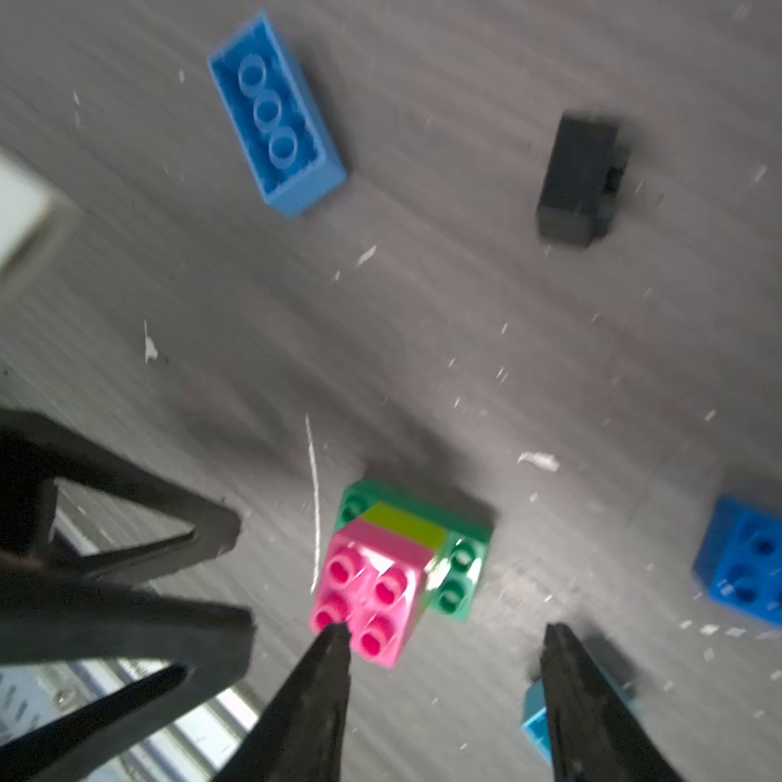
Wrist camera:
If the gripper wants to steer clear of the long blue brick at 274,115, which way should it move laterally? right
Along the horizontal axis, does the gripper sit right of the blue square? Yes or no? No.
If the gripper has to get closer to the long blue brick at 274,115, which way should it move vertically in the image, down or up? up
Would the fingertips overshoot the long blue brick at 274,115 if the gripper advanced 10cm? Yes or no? No.
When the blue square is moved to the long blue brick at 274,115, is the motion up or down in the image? up
